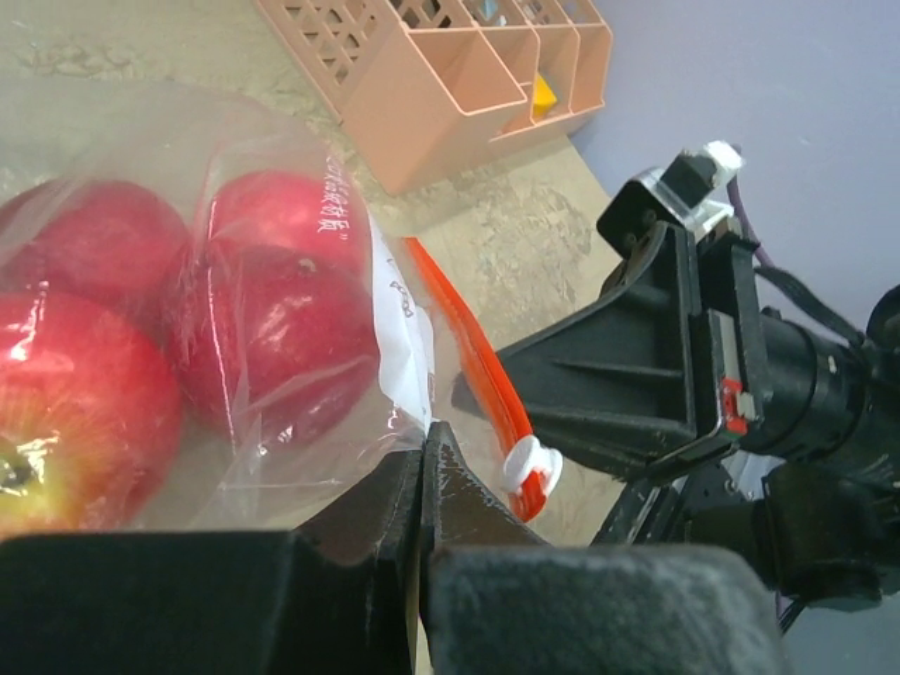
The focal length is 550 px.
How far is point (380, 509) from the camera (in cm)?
8.7
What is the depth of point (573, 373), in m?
0.195
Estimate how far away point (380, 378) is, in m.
0.139
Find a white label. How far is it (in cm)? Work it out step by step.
Location: (404, 333)
Edge pixels: (374, 325), (429, 322)
Size in pixels = √((429 - 374)² + (325 - 322)²) = 55 px
True size ≈ 1.5 cm
Distance = focal length × true size / size in pixels = 550 × 1.5 / 55 = 15.0 cm
